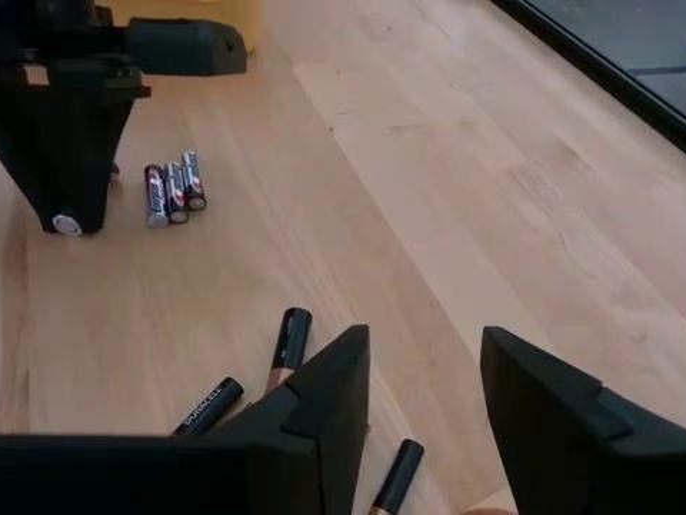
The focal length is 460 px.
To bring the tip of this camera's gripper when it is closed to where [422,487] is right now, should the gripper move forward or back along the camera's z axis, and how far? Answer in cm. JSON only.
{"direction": "forward", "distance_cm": 7.5}

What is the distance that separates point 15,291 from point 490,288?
0.770 feet

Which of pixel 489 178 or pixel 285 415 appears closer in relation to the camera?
pixel 285 415

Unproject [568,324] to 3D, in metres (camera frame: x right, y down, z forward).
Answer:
(0.123, 0.036, 0.243)

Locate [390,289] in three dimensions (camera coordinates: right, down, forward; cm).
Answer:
(2.6, 1.7, 24.7)

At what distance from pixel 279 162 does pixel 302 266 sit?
89 millimetres

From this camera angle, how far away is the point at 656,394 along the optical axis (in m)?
0.219

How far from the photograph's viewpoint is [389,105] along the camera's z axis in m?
0.369

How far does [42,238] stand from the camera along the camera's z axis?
247 mm

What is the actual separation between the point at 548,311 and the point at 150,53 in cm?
22.9

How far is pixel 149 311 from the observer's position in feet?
0.739

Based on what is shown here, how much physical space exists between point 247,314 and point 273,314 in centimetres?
1.2

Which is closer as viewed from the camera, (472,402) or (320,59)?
(472,402)

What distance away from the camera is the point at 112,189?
27.6 centimetres

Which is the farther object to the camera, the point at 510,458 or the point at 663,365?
the point at 663,365

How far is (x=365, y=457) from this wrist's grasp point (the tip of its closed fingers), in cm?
10.3

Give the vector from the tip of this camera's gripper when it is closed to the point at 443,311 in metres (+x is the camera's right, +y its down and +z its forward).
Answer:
(0.033, 0.009, 0.134)

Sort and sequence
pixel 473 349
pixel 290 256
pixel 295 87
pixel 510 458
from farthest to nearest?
pixel 295 87 > pixel 290 256 > pixel 473 349 > pixel 510 458

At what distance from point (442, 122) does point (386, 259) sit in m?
0.157

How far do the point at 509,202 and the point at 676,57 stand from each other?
3253mm

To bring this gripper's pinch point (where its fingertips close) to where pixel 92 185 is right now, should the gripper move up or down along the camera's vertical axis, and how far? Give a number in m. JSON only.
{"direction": "up", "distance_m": 0.054}

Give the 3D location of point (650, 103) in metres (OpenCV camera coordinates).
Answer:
(0.279, -0.140, 0.397)

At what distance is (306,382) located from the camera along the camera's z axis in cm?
7.5

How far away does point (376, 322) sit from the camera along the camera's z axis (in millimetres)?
233

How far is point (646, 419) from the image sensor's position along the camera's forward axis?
0.060 m

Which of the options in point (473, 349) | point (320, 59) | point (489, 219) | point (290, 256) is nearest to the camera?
point (473, 349)

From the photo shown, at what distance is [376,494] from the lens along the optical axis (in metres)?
0.180
